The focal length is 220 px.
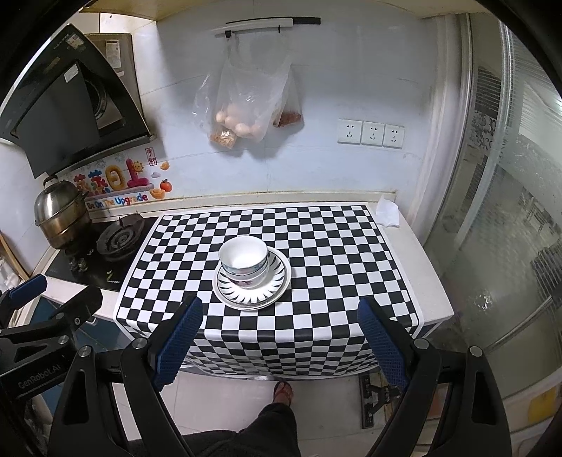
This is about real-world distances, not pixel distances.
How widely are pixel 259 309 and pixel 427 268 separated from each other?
1.840 ft

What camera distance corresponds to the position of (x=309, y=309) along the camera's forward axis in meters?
0.532

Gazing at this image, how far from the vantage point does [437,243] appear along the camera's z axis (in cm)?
71.0

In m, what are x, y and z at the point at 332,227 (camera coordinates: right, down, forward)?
(0.190, -0.039, 0.772)

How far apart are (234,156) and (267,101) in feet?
0.900

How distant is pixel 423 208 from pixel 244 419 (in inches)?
54.32

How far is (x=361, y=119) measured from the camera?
26.09 inches

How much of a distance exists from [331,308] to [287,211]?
0.447 metres

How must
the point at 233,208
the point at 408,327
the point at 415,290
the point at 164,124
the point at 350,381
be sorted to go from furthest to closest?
the point at 350,381, the point at 233,208, the point at 164,124, the point at 415,290, the point at 408,327

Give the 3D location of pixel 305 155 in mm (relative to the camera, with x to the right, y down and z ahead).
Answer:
(94, -313, 779)

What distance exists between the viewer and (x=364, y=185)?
0.856 m

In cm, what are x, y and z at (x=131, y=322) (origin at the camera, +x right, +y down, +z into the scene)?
(-44.3, 25.0, 49.6)

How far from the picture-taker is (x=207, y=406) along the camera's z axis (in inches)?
36.38

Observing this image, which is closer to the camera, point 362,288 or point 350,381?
point 362,288

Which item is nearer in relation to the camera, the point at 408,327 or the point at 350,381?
the point at 408,327

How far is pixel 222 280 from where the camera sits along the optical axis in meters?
0.571

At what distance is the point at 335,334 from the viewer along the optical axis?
476 millimetres

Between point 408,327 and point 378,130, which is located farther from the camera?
point 378,130

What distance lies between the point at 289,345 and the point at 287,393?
29.54 inches

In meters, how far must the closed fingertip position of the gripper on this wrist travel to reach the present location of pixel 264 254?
0.386

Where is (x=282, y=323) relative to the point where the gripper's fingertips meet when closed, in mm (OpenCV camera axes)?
(4, 175, 378)

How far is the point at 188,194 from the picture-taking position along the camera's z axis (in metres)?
0.900

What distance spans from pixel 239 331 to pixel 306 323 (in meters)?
0.167

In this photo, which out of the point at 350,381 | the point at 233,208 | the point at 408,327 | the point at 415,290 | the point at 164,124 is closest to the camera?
the point at 408,327

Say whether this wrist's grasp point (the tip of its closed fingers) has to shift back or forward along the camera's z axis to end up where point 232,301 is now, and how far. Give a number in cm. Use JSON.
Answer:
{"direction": "forward", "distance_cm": 38.2}

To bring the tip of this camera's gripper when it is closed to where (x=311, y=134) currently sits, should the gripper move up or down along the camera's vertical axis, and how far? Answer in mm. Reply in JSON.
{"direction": "up", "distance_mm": 414}

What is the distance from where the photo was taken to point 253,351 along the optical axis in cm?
51.7
